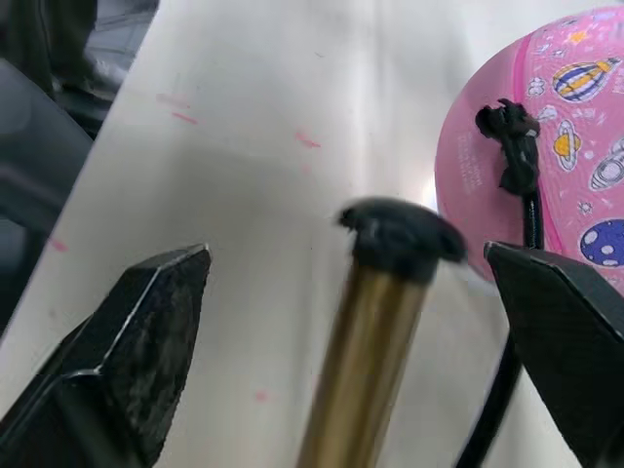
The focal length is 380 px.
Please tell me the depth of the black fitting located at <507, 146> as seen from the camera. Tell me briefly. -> About 6.3 inches.
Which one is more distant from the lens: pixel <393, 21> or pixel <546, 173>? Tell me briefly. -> It's pixel <393, 21>.
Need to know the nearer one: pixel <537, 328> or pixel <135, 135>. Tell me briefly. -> Pixel <537, 328> is in front.
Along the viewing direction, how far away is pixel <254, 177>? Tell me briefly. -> Maybe 10.1 inches.
